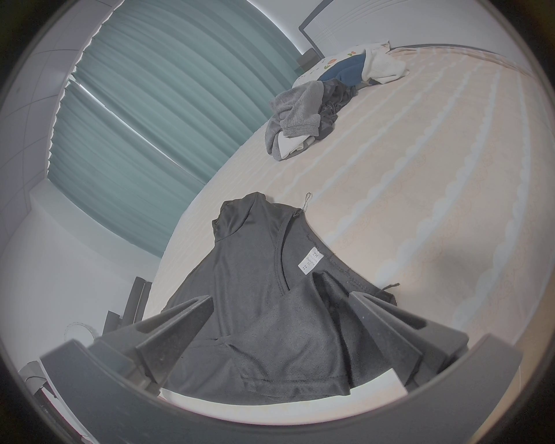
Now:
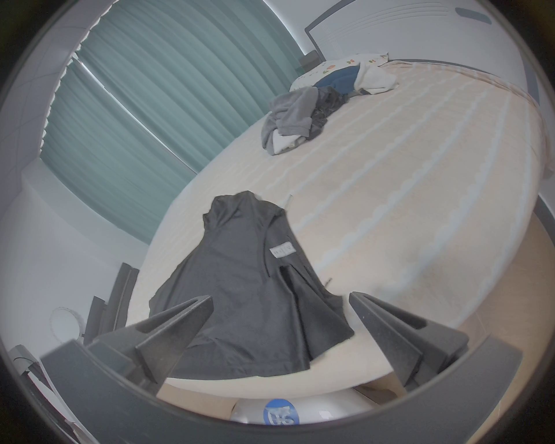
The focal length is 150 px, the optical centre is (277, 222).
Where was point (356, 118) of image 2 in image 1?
[371, 111]
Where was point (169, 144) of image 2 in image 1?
[175, 157]
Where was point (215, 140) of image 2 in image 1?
[220, 149]
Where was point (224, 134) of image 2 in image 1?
[229, 143]
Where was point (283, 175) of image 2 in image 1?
[294, 183]
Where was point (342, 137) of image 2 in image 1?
[359, 133]
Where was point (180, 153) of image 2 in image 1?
[186, 165]
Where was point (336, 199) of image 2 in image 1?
[365, 211]
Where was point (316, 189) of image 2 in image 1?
[337, 199]
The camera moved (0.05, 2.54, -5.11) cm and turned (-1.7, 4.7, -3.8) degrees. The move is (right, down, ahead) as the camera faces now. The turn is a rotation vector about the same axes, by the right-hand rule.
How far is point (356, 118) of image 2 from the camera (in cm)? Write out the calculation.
Match in image 1: (371, 111)
Lens distortion: too large to triangulate
Depth by eye ≈ 31.5 cm
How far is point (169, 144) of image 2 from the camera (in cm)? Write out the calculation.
Match in image 1: (175, 157)
Lens distortion: too large to triangulate
Depth by eye ≈ 128.2 cm
